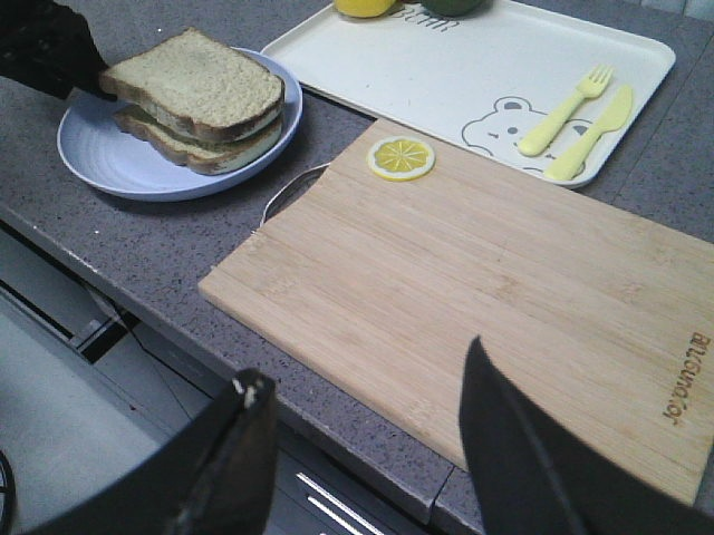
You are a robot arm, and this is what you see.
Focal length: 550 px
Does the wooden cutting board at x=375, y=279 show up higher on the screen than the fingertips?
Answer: yes
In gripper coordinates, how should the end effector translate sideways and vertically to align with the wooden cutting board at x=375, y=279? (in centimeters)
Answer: right by 1.1; down by 8.4
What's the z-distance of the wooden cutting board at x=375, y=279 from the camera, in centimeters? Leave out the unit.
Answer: 39.5
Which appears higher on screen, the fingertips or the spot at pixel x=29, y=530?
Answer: the fingertips
